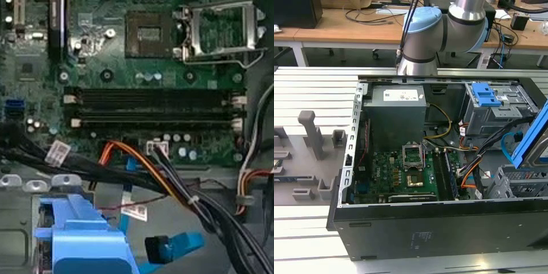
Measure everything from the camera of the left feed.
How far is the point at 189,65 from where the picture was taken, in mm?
Somewhere near 445 mm.

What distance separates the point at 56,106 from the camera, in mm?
418 mm or so.

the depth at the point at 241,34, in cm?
The point at 241,34 sits about 45.6 cm away.

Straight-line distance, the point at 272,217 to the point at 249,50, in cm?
Straight line: 14.3 cm.

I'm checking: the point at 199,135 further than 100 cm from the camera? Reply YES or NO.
NO

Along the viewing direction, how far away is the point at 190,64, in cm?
The depth is 44.4 cm.

